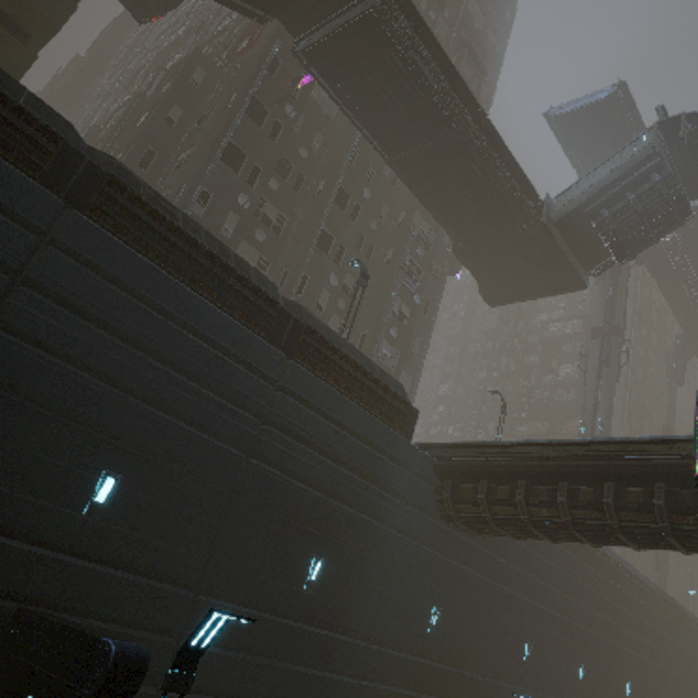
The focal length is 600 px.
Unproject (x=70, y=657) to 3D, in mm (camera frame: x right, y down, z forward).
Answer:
(-4007, 4521, 9242)

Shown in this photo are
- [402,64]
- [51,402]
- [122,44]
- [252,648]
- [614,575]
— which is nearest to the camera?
[51,402]

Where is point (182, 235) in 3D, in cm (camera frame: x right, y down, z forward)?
(-381, -266, 1488)

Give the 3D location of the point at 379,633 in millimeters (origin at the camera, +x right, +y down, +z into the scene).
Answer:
(959, 8325, 17349)

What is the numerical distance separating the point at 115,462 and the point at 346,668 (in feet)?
27.7

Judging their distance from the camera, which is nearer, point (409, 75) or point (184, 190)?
point (409, 75)

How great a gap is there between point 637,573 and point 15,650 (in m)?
33.6

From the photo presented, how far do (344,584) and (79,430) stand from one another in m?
8.25

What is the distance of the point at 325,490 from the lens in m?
16.4

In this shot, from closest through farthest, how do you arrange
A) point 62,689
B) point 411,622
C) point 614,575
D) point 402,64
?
1. point 62,689
2. point 411,622
3. point 402,64
4. point 614,575

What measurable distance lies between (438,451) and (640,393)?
180ft

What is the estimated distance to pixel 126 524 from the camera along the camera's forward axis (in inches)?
503

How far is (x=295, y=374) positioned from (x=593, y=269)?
21.6 metres

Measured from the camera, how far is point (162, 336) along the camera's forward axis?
44.7 ft

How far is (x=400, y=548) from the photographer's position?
59.4ft

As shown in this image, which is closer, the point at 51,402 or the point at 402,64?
the point at 51,402

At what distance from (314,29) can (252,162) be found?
256 inches

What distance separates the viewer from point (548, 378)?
2667 inches

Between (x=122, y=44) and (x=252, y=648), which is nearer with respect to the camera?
(x=252, y=648)

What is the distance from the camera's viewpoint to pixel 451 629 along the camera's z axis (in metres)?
19.7

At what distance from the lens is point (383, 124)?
1059 inches

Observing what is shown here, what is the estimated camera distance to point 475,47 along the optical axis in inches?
1909

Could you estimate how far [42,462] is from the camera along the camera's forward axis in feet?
38.9
